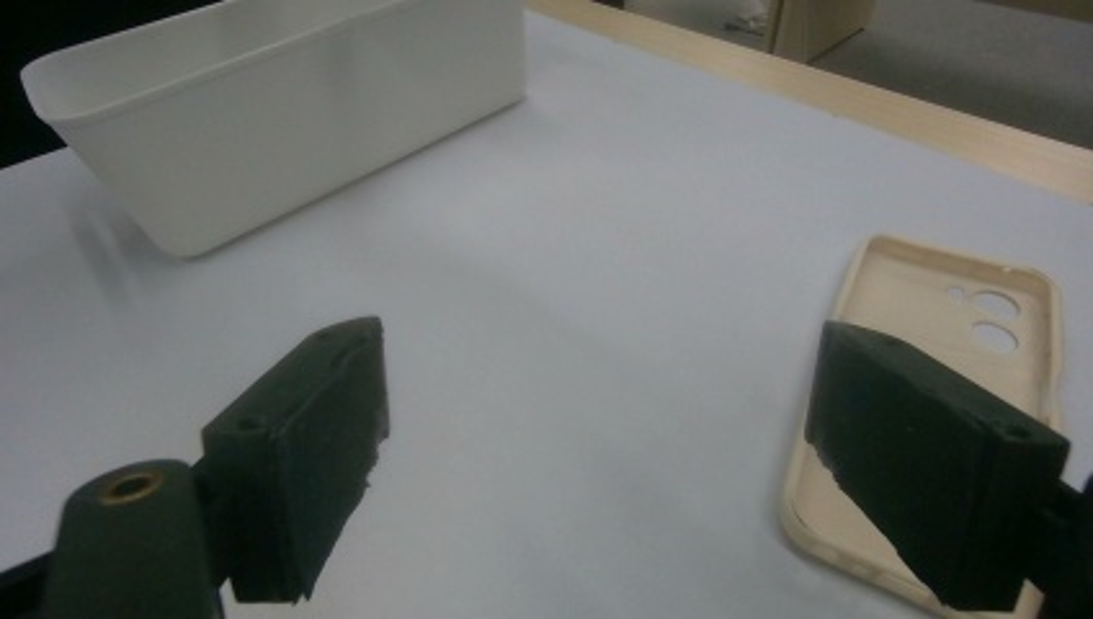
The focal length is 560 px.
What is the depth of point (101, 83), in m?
0.32
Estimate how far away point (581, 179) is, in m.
0.34
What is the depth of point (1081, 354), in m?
0.23
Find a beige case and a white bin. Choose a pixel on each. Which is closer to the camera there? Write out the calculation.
Beige case: pixel (973, 308), depth: about 24.6 cm
White bin: pixel (230, 109), depth: about 28.4 cm
Depths: 24.6 < 28.4
Answer: beige case
